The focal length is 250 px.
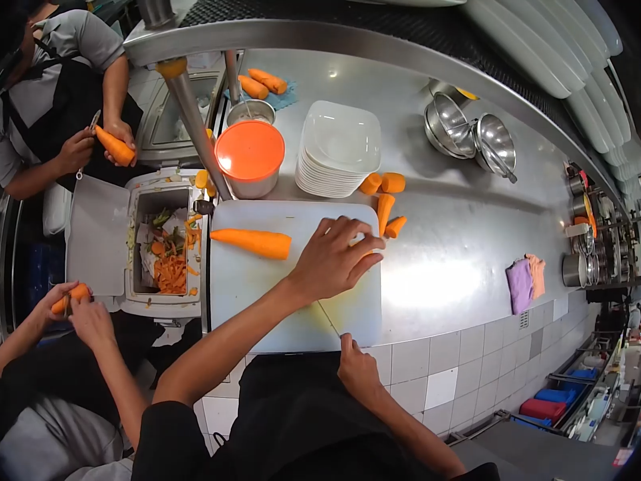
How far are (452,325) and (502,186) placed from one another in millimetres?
596

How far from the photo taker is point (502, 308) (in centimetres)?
68.0

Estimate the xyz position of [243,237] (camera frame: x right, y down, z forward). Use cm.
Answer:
(-15.7, -0.6, 48.7)

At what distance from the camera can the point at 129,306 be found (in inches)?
23.89

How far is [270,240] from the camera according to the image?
19.82 inches

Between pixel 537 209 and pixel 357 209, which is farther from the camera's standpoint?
pixel 537 209

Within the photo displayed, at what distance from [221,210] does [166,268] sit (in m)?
0.46

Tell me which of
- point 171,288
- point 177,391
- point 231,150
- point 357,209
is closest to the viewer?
point 177,391

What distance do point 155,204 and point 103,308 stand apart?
0.83 meters

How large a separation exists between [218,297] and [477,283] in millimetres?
755

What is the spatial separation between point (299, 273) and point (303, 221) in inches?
9.43

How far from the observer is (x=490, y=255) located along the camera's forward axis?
2.309 ft

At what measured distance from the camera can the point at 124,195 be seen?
62.6 cm

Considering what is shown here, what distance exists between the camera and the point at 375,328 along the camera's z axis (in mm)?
571

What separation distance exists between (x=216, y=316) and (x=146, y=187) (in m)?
0.55

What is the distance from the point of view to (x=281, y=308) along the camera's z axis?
1.097 ft

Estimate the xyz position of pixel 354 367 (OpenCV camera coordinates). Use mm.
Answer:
(63, 229, 400)

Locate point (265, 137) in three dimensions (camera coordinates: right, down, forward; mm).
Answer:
(-108, -205, 451)

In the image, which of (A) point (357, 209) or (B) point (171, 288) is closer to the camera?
(A) point (357, 209)

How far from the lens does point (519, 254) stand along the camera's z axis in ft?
2.44

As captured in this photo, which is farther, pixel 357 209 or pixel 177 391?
pixel 357 209

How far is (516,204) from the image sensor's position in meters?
0.78

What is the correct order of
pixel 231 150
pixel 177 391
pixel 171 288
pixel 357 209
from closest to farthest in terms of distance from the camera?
pixel 177 391, pixel 231 150, pixel 357 209, pixel 171 288
